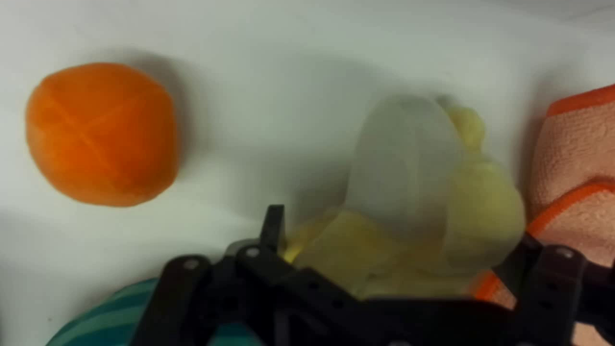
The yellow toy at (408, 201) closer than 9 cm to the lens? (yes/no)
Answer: No
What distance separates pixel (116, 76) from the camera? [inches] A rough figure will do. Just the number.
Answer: 5
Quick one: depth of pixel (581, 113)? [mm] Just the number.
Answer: 137
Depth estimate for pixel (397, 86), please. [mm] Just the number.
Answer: 158
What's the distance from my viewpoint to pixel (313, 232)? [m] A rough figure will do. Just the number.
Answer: 0.14
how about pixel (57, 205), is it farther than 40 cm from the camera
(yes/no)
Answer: No
